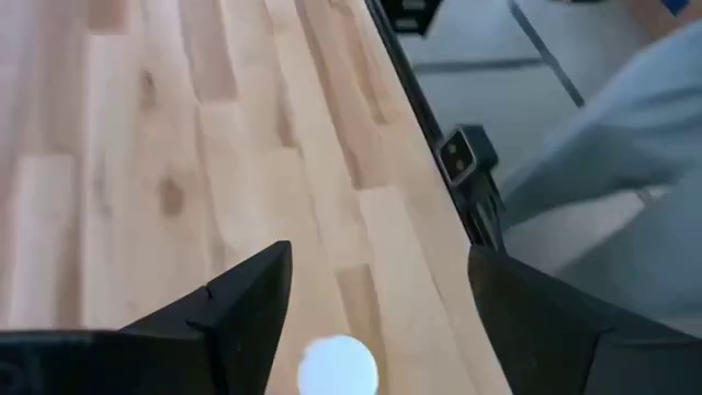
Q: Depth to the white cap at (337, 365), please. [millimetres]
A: roughly 206 millimetres
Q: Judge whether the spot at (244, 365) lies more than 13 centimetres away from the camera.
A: no
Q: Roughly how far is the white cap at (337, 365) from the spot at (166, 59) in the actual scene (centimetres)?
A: roughly 33.8 centimetres
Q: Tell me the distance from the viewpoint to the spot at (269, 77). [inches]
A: roughly 14.8 inches
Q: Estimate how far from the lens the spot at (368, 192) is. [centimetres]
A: roughly 33.7 centimetres
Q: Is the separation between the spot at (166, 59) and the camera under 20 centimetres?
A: no
